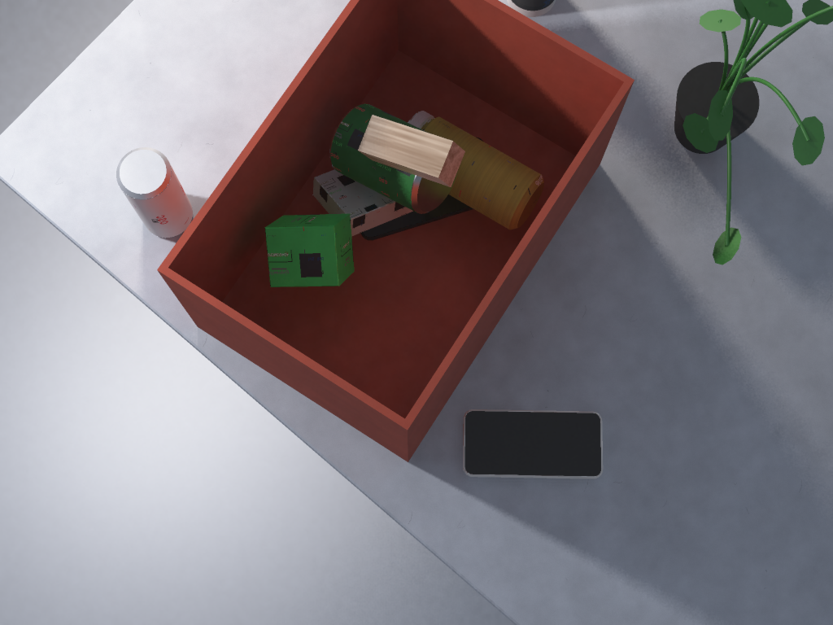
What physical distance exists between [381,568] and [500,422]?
90.6cm

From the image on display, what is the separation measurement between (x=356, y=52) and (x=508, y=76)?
0.514 ft

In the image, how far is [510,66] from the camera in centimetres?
127.9

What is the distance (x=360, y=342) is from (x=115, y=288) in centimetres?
103.9

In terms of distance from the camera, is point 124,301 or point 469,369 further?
point 124,301

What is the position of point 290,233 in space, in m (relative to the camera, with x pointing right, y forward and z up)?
(-0.121, 1.230, 0.076)

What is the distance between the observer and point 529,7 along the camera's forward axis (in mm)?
1402

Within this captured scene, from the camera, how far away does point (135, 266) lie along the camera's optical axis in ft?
4.441

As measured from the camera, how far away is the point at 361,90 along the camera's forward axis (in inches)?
53.86

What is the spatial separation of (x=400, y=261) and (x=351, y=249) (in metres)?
0.084

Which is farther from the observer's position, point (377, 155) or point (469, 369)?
point (469, 369)

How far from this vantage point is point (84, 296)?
7.392 feet

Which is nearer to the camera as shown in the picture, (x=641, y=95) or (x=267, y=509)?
(x=641, y=95)

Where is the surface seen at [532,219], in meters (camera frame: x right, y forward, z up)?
(0.123, 1.365, 0.099)

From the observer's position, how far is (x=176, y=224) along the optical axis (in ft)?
4.358

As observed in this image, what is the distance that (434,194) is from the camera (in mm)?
1250

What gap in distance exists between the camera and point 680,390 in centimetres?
132.5
